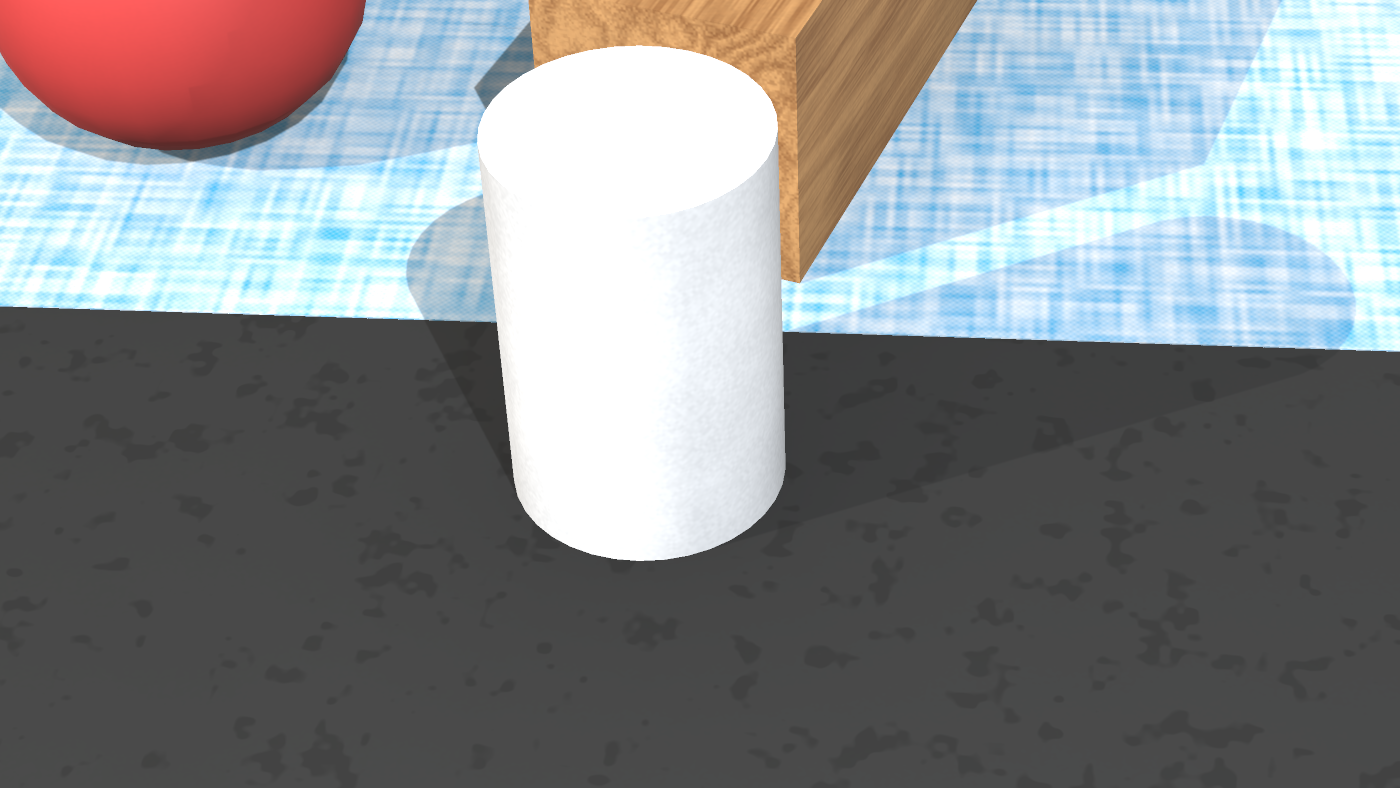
**How far is it from the cylinder at column 638, row 297 over to point column 485, row 315?**
about 76 mm

**How far is it from point column 746, row 378 over to point column 1369, row 661?**
about 89 mm

**How far is it from point column 856, row 190 over to point column 159, row 737?**
about 147 mm

